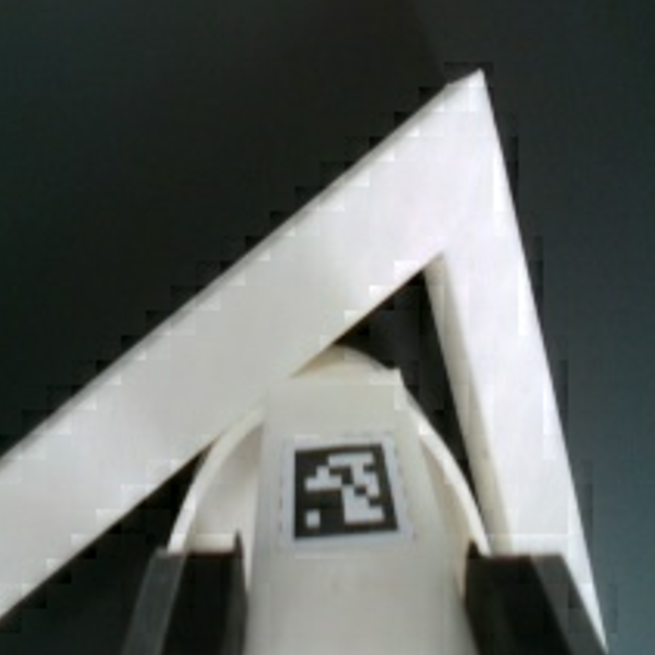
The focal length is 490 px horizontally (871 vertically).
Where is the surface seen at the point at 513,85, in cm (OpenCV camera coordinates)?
(6.0, -4.4, 16.0)

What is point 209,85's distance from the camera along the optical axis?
0.501 feet

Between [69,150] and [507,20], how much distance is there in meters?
0.14

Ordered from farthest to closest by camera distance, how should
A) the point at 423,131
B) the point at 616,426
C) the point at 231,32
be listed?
1. the point at 616,426
2. the point at 231,32
3. the point at 423,131

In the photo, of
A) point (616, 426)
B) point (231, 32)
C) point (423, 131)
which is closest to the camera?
point (423, 131)

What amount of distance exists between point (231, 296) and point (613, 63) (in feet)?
0.43

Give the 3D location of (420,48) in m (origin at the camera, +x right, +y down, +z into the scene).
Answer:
(0.030, -0.050, 0.157)

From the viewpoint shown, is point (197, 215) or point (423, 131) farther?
point (197, 215)

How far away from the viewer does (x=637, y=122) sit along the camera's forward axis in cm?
16.5

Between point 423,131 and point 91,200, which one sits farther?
point 91,200

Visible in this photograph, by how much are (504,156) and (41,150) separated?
5.76 inches

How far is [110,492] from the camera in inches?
5.22

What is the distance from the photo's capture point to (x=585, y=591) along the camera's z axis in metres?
0.15

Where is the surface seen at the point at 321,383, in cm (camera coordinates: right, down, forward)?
(-0.2, 0.8, 11.9)

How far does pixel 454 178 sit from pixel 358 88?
1.57 inches

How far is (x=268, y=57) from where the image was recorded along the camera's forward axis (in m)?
0.15

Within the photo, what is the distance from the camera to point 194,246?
0.16m

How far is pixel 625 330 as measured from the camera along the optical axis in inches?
6.74

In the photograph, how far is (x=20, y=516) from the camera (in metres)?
0.13

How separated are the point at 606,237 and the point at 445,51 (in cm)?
6.6

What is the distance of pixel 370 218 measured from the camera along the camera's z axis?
13.1 centimetres

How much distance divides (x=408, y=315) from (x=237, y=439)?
6.3 cm
